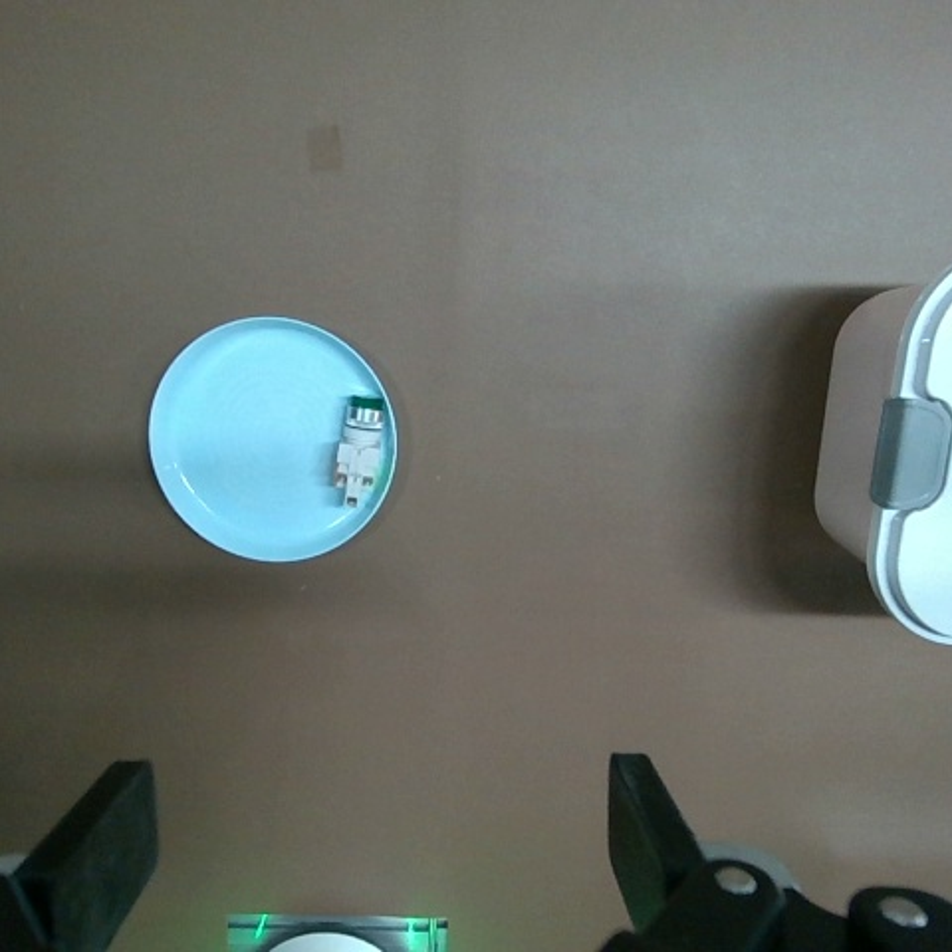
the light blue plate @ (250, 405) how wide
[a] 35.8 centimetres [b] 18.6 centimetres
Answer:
b
